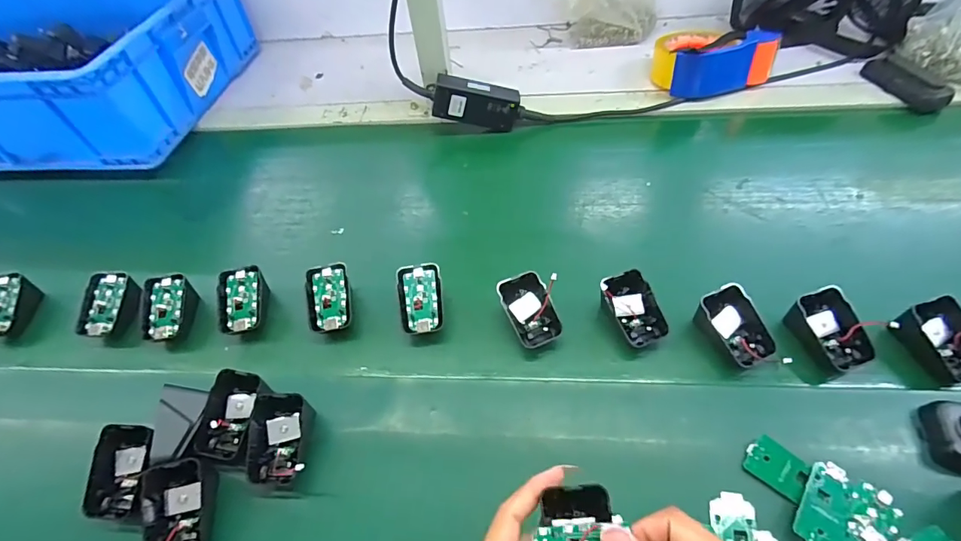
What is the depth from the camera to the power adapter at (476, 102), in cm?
61.0
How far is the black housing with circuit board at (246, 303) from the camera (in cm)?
46.6
